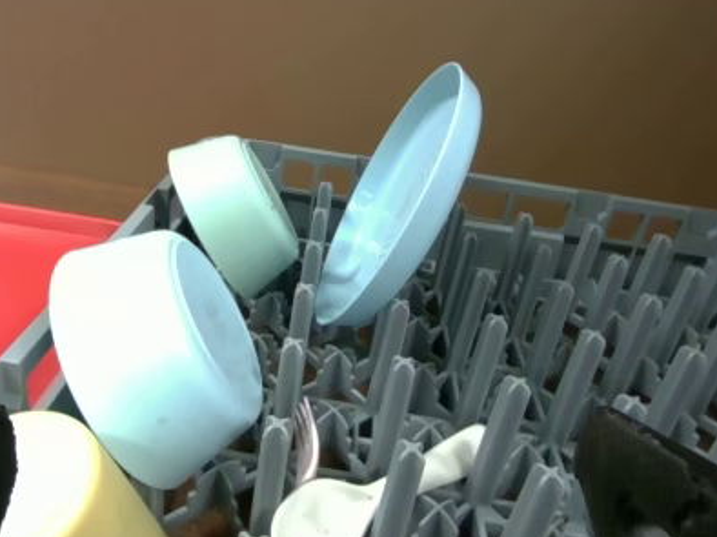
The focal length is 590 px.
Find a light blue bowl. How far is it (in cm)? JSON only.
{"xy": [384, 208], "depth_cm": 41.9}
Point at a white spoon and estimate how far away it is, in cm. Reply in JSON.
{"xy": [324, 516], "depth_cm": 25.0}
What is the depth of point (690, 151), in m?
0.57
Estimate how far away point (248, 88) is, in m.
0.59
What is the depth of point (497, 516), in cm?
28.2
